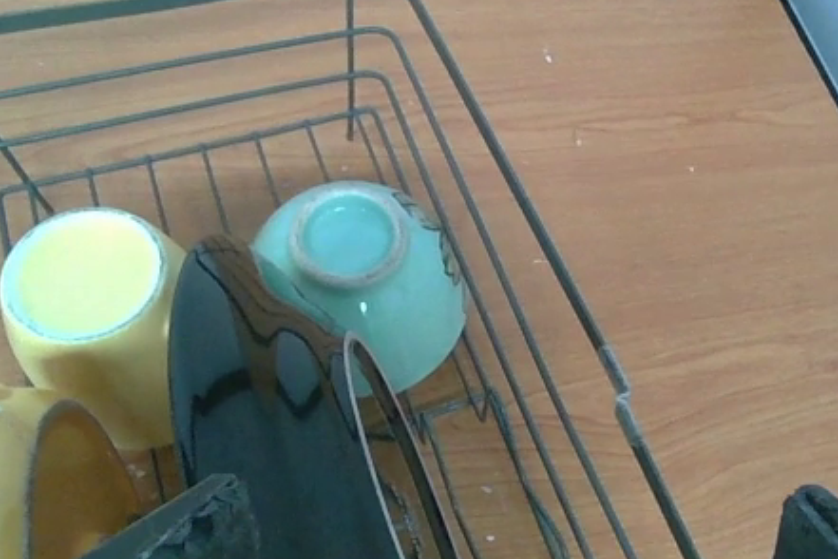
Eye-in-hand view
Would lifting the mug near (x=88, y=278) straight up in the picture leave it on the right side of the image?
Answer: no
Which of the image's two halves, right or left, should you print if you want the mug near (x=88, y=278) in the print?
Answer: left
